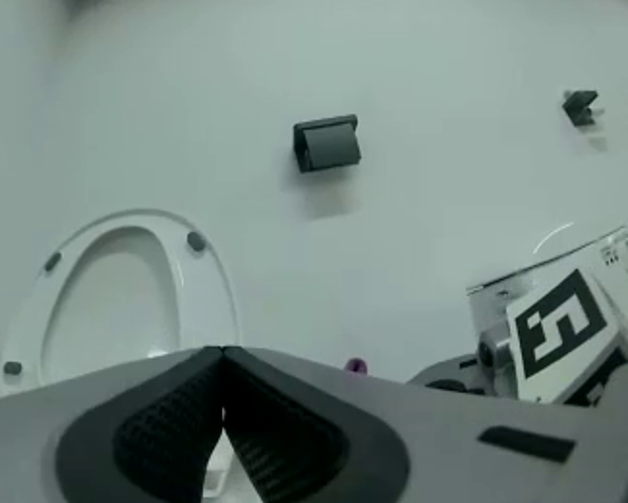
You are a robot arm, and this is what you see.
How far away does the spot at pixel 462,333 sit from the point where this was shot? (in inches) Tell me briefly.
Approximately 29.9 in.
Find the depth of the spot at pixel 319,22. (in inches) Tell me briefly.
It's roughly 40.6 in from the lens.
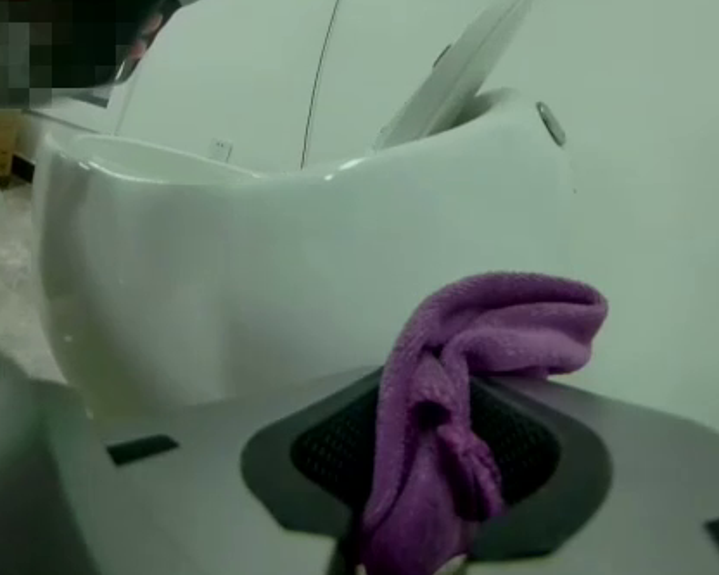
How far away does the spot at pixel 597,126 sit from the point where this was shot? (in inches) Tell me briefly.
Approximately 12.7 in.
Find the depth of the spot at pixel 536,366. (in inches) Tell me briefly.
It's roughly 3.4 in from the lens.
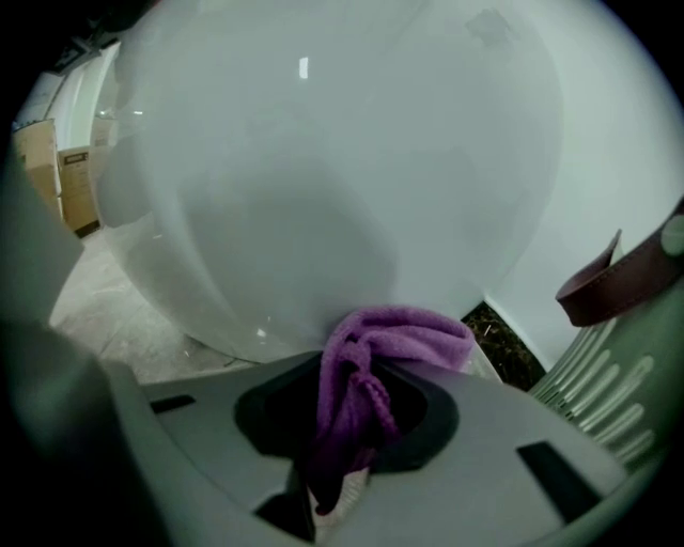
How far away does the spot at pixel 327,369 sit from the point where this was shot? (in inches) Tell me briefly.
Approximately 3.2 in.
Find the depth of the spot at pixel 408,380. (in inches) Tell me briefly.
It's roughly 2.5 in from the lens.
